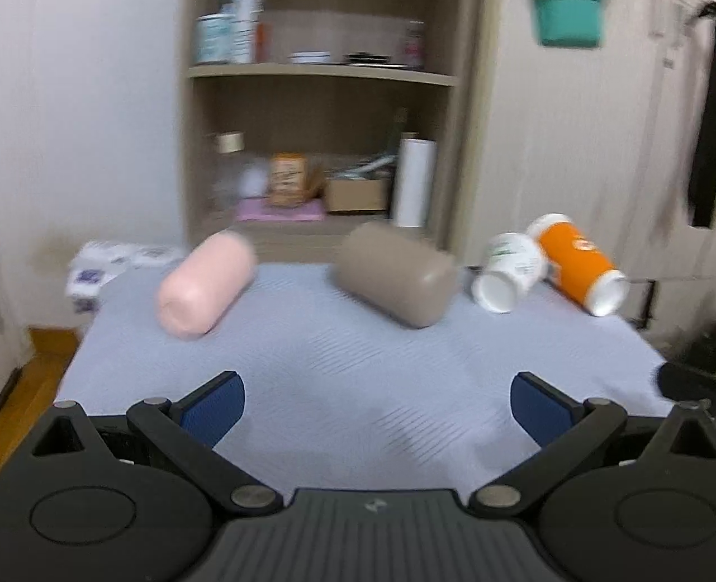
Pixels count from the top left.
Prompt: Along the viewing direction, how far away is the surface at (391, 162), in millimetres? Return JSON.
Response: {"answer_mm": 900}

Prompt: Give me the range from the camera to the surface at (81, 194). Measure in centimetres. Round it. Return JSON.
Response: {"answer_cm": 97}

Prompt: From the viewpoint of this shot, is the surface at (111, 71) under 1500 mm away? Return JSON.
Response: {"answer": true}

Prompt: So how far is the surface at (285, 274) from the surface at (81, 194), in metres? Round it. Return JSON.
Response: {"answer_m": 0.90}

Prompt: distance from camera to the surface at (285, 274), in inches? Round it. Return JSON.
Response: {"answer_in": 18}

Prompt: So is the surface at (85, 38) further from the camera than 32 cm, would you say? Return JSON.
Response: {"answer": true}

